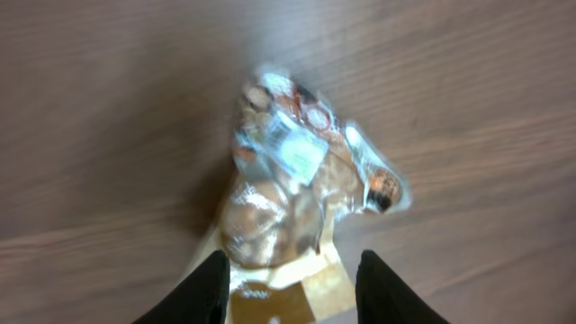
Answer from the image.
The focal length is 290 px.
estimated depth of pixel [499, 185]: 30.5 cm
estimated depth of pixel [175, 19]: 21.7 cm
pixel [24, 252] depth (from camera): 25.2 cm
pixel [296, 205] depth from viewpoint: 23.3 cm
depth of pixel [553, 287]: 36.1 cm
